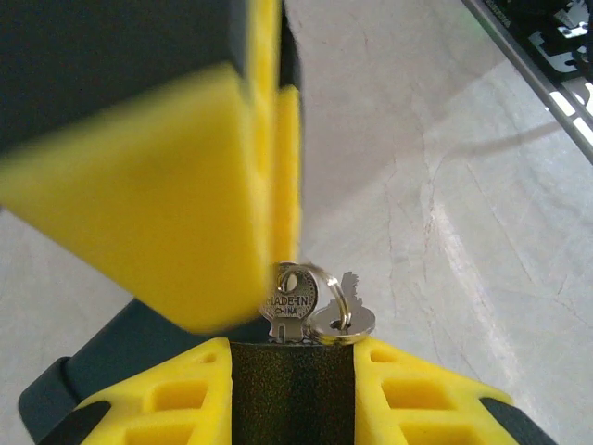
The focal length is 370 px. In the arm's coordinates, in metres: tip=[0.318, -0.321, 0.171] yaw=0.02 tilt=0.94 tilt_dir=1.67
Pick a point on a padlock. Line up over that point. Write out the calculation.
Padlock: pixel (292, 400)
Spot straight below the gripper: (294, 361)
Gap right in the image ≈ 0.001 m
Gap up in the image ≈ -0.009 m
Image right, in the arm's axes = (cos(yaw), sin(yaw)) = (cos(0.02), sin(0.02)) = (1.000, 0.020)
Image up, in the arm's axes = (-sin(yaw), cos(yaw)) = (-0.020, 1.000)
Move = gap right × image right + gap up × image up = 0.001 × (1.000, 0.020) + (-0.009) × (-0.020, 1.000) = (0.001, -0.009) m
Goal = tip + move = (0.318, -0.321) + (0.001, -0.009) = (0.319, -0.330) m
Distance to move = √(0.001² + (-0.009)²) = 0.009 m
Lined up before the move (within 0.02 m)? 0.009 < 0.02, so yes
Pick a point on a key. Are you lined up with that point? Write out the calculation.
Key: pixel (290, 301)
Spot straight below the gripper: (294, 361)
Gap right in the image ≈ 0.000 m
Gap up in the image ≈ 0.014 m
Image right, in the arm's axes = (cos(yaw), sin(yaw)) = (cos(0.02), sin(0.02)) = (1.000, 0.020)
Image up, in the arm's axes = (-sin(yaw), cos(yaw)) = (-0.020, 1.000)
Move = gap right × image right + gap up × image up = 0.000 × (1.000, 0.020) + 0.014 × (-0.020, 1.000) = (0.000, 0.014) m
Goal = tip + move = (0.318, -0.321) + (0.000, 0.014) = (0.318, -0.307) m
Distance to move = √(0.000² + 0.014²) = 0.014 m
Lined up (within 0.02 m)? 0.014 < 0.02, so yes
